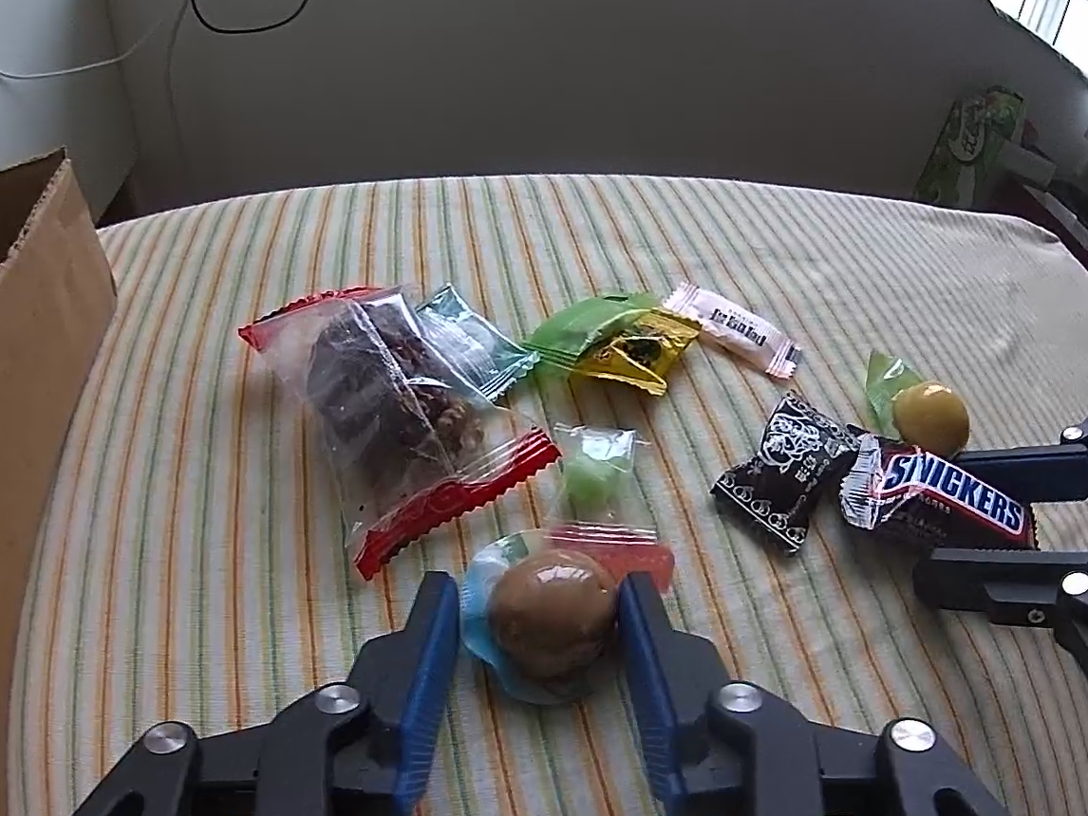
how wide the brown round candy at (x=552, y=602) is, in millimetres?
27 mm
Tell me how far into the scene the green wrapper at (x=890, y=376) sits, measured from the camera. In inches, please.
7.1 in
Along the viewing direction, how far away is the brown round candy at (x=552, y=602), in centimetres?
11.3 cm
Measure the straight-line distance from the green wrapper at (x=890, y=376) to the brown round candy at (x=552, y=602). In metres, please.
0.150 m
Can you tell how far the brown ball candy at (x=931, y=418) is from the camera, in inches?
6.3 in
